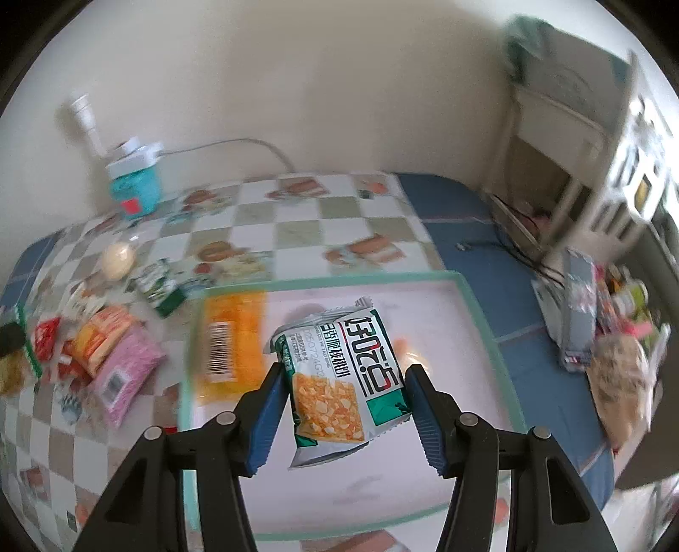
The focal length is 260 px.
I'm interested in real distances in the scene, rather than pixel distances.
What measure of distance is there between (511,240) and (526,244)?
4.3cm

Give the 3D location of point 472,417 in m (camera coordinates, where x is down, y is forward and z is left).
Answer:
(0.039, 0.073, -0.042)

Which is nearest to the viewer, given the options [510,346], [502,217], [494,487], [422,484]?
[494,487]

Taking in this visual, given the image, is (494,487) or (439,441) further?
(439,441)

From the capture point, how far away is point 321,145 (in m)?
0.427

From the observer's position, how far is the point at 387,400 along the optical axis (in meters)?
0.103

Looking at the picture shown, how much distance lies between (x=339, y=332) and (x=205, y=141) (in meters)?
0.457

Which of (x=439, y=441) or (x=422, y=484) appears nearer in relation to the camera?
(x=439, y=441)

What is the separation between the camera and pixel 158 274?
256 millimetres

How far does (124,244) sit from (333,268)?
30.5cm

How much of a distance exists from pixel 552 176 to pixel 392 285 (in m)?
0.692

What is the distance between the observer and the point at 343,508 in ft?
0.527

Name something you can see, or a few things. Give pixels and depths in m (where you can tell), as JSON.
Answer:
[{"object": "small orange sweet", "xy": [399, 345]}, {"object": "pink packet", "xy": [125, 373], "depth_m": 0.175}, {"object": "orange packet", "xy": [231, 344], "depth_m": 0.195}]

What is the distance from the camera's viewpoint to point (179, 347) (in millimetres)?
234

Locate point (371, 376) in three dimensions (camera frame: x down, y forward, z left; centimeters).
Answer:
(3.3, 10.8, -1.2)

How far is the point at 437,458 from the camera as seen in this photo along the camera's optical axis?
0.068 meters

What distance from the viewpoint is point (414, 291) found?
0.980ft

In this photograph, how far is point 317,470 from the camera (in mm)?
180
